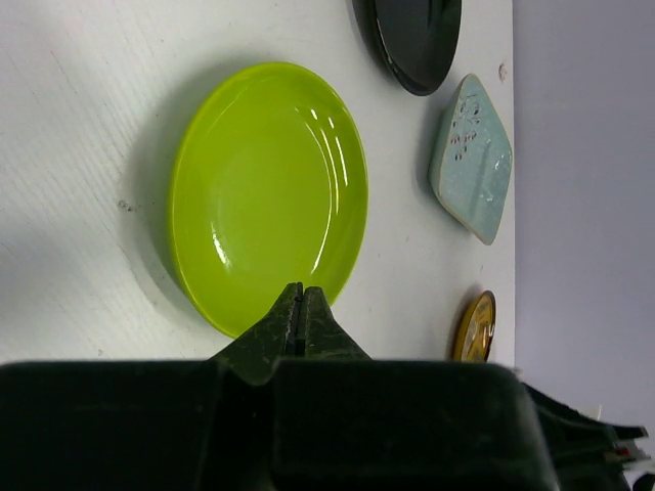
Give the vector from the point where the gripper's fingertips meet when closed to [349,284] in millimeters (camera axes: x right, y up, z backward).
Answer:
(28, -11, -162)

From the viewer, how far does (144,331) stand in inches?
7.19

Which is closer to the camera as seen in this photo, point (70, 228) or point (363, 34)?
point (70, 228)

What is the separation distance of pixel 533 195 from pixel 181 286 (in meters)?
0.640

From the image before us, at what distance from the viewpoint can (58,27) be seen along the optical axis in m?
0.139

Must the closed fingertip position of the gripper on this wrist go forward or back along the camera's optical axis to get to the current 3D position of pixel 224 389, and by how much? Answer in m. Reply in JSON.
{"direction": "back", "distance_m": 0.109}

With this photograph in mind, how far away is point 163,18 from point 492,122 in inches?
15.43

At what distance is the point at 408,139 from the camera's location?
352 mm

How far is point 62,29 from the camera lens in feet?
0.460

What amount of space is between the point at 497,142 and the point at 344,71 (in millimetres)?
296

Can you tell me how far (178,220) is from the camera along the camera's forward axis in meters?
0.174

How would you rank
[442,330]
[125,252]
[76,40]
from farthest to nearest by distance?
[442,330], [125,252], [76,40]

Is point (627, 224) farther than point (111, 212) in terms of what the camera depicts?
Yes

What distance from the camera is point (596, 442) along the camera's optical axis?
34.1cm

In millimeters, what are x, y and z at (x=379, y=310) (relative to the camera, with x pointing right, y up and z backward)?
(52, -54, -355)

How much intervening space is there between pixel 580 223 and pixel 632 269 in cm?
11.0

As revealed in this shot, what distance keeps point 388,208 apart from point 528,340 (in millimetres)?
690

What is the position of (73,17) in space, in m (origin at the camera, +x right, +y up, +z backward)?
(-0.088, 0.083, -0.142)

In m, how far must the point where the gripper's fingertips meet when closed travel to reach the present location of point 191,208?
0.072

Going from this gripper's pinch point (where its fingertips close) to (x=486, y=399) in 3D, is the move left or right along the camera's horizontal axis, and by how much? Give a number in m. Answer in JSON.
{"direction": "right", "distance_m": 0.019}

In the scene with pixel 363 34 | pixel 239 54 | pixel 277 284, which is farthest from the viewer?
pixel 363 34

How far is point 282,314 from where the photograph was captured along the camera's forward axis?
0.110m

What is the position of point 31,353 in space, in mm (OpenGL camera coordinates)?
(-107, -39, -148)

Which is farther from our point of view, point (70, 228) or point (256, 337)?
point (70, 228)

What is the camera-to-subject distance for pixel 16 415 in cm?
3.2

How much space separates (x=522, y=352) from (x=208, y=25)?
3.057 feet

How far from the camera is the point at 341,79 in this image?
10.45 inches
